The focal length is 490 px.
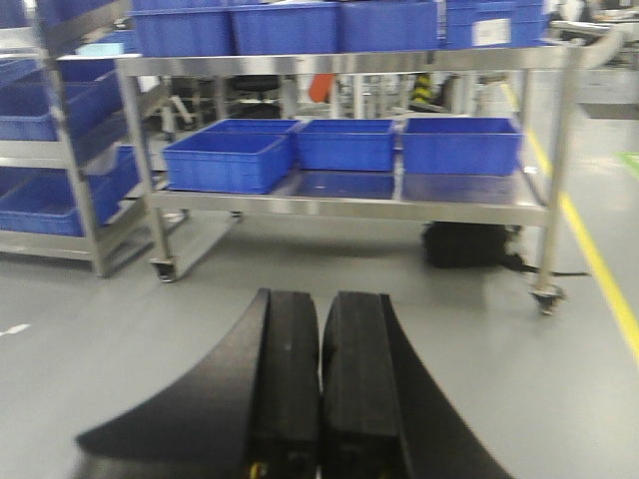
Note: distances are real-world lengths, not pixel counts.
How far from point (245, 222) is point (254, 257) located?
42.9cm

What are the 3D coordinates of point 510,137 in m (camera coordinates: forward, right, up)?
(1.867, 0.746, 0.304)

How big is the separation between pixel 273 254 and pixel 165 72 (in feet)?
2.973

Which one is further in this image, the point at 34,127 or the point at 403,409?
the point at 34,127

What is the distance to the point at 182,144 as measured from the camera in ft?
6.645

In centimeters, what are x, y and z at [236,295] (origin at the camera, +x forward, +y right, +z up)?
(189.9, -29.3, -30.1)

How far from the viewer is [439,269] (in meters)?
2.006

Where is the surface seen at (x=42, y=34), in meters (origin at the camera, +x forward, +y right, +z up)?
(1.682, -0.919, 0.625)

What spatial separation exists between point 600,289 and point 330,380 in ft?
6.701

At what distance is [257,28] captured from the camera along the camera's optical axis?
64.40 inches

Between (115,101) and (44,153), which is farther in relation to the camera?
(115,101)

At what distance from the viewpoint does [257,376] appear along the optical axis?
8.3 centimetres

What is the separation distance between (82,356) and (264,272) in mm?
739

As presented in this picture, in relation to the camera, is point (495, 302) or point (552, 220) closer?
point (552, 220)

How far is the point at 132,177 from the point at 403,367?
99.61 inches

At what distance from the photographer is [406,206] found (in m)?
1.666

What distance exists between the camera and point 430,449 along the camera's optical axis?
0.068 meters

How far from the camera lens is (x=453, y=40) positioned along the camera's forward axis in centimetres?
161.2

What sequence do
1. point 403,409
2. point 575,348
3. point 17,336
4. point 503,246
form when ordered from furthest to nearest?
point 503,246
point 17,336
point 575,348
point 403,409

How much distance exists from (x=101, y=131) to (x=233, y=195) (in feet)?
2.290

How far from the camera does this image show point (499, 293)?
1.821m

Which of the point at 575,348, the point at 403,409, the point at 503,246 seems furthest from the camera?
the point at 503,246

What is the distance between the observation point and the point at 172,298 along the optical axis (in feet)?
6.237
